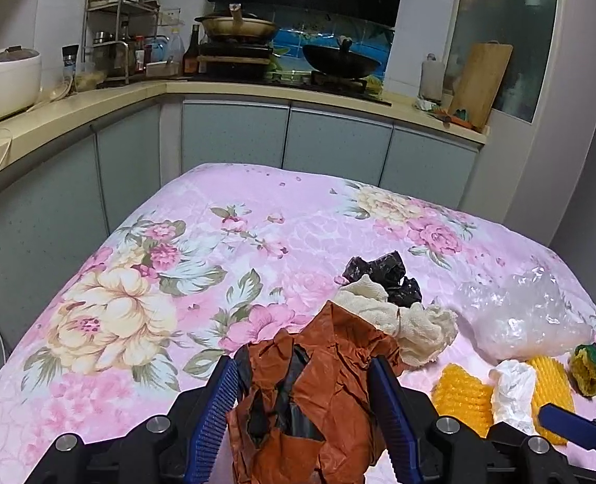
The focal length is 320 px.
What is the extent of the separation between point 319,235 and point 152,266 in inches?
6.71

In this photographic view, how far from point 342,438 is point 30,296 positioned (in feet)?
1.886

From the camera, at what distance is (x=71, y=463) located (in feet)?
0.149

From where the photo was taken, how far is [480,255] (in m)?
0.367

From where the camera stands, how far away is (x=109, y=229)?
2.386 ft

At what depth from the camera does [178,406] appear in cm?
7.5

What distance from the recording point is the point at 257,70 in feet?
3.592

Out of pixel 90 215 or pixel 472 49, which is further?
pixel 472 49

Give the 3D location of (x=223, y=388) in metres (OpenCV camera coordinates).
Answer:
(-0.022, 0.043, 0.087)

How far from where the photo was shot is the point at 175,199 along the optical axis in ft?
1.154

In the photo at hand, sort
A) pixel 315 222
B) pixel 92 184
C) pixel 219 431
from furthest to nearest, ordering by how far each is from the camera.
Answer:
pixel 92 184, pixel 315 222, pixel 219 431

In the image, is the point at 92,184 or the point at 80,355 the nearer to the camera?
the point at 80,355

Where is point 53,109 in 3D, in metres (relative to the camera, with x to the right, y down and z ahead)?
(-0.561, -0.334, 0.543)

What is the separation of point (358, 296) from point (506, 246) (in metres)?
0.338

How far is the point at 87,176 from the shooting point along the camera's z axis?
580 millimetres

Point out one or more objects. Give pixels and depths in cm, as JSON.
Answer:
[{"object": "orange bag", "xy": [305, 424], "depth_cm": 8.1}]

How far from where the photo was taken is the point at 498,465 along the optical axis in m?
0.051
